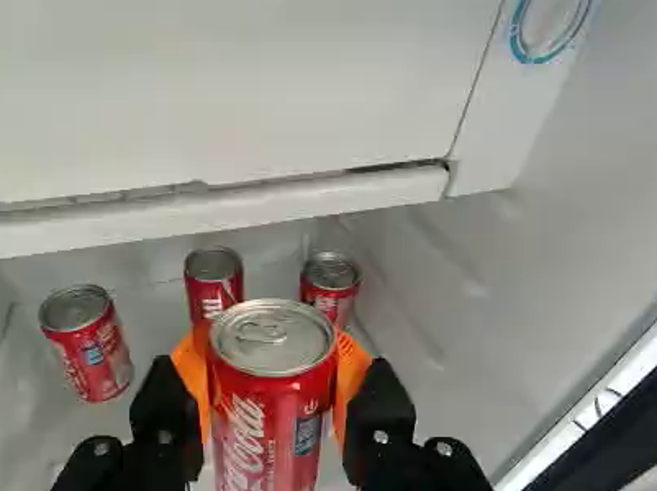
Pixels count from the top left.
**Nearer to camera: point (564, 161), or point (77, 141)?**
point (77, 141)

**I'm trying to figure out if point (90, 41) or the red drink can at (272, 441) is closer to the camera. Which?**
point (90, 41)

**Is point (348, 297) nearer to the point the photo was taken from than point (5, 179)?**
nope

**How far does the camera sit from point (253, 90)?**
about 15 centimetres

